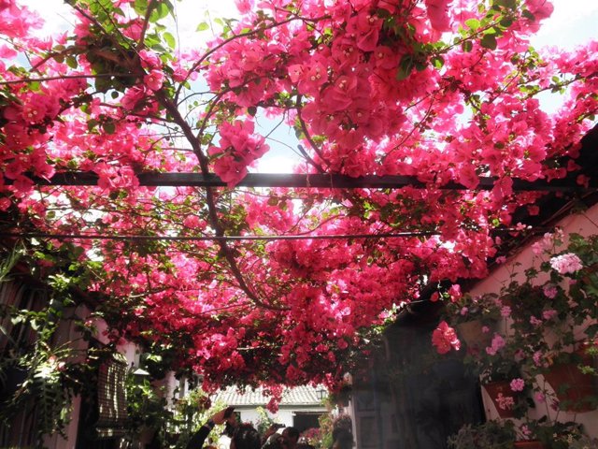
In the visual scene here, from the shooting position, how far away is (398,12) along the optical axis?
1.62 meters

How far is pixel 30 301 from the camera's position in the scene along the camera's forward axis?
4512mm

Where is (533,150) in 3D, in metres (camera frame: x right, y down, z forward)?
(1.23, -0.39, 2.46)

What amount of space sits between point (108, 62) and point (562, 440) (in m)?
3.26

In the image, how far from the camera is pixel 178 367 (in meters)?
8.38

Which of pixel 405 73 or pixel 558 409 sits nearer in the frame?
pixel 405 73

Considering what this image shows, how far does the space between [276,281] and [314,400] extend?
70.9 feet

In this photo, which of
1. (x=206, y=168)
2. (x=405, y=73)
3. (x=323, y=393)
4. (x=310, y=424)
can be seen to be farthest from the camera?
(x=310, y=424)

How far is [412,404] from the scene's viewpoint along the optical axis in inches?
272

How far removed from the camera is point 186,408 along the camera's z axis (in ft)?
30.5

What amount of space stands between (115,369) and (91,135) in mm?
4701

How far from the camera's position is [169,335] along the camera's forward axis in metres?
7.07

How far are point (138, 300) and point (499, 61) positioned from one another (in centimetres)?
493

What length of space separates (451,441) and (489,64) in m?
2.87

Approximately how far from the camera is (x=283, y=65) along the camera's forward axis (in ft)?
6.76

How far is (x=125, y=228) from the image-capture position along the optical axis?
161 inches

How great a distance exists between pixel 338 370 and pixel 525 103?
7.08 m

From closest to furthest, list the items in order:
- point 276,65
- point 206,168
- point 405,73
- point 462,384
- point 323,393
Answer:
point 405,73, point 276,65, point 206,168, point 462,384, point 323,393

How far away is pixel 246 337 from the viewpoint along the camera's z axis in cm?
804

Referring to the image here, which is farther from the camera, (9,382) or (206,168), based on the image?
(9,382)

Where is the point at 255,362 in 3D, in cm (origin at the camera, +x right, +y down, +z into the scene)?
(-82, 260, 879)

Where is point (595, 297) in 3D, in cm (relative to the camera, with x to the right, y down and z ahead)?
(154, 38, 241)

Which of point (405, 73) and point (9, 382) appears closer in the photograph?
point (405, 73)
